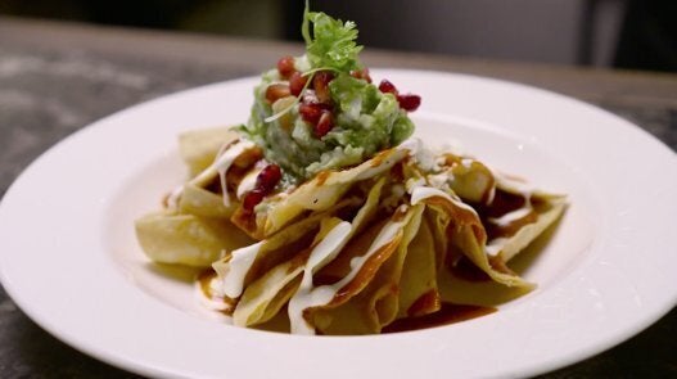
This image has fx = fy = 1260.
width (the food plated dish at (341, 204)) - 15 centimetres
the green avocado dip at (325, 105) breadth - 6 centimetres
